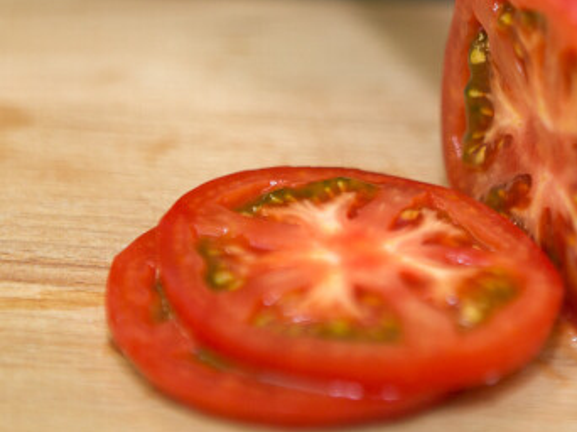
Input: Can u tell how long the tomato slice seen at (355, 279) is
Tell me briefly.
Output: 67 mm or so.
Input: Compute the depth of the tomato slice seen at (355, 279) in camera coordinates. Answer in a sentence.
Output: That's 288 mm.
